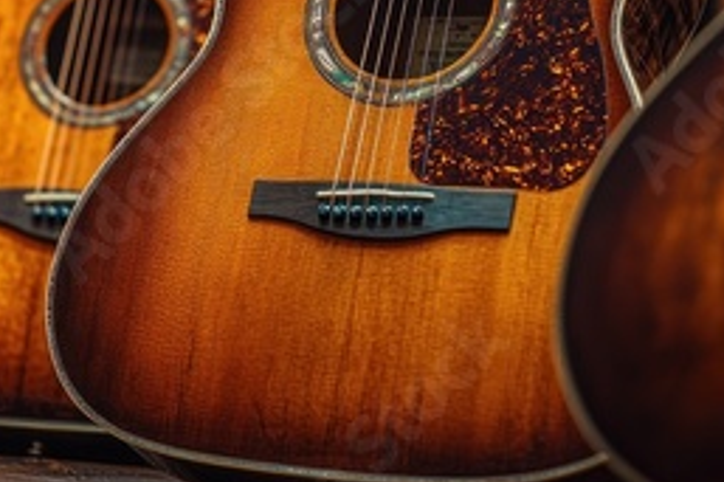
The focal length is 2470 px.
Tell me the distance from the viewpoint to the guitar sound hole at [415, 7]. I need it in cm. Estimated at 156.2cm.
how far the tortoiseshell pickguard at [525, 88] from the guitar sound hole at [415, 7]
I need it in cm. Estimated: 12.4cm.
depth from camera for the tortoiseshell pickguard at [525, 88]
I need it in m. Close to 1.466m.
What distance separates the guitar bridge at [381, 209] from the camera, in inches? 56.7in.
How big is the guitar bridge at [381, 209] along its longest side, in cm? around 15.5cm
